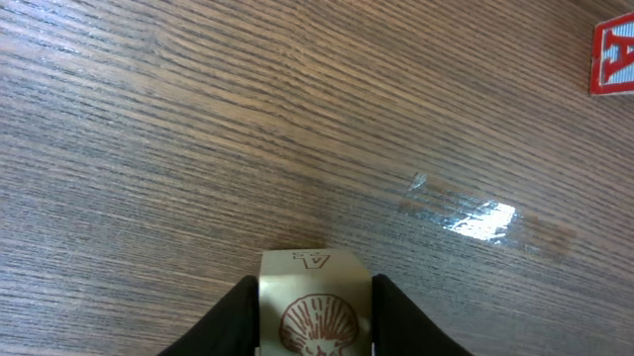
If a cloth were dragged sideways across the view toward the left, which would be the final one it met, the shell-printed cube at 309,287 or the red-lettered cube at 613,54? the shell-printed cube
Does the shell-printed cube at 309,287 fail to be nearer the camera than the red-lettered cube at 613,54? no
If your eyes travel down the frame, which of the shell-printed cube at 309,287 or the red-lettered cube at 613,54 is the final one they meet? the shell-printed cube
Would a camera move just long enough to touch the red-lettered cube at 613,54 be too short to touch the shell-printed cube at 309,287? no
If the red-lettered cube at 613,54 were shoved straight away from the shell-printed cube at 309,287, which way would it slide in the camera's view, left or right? right
